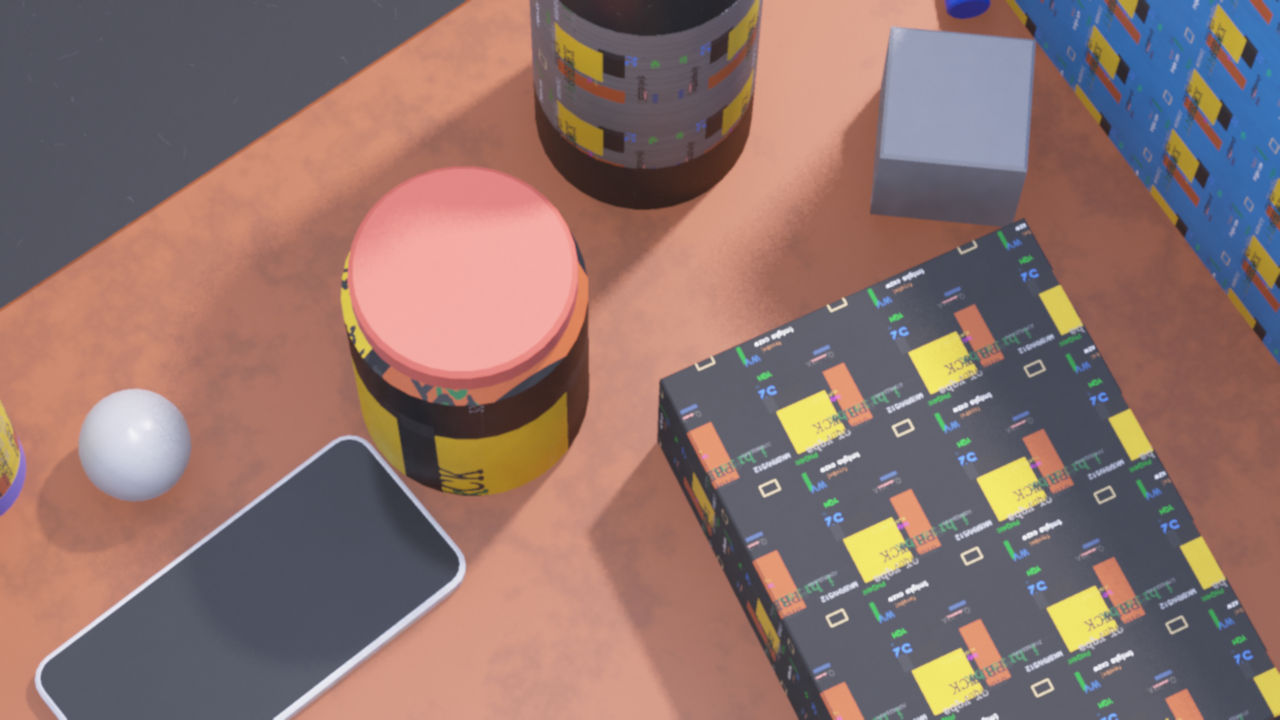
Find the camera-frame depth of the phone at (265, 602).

roughly 1.31 metres

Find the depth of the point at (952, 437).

roughly 1.27 metres

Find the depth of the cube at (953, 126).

roughly 1.33 metres

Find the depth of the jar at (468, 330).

roughly 1.22 metres

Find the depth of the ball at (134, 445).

roughly 1.30 metres

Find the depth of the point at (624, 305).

roughly 1.36 metres

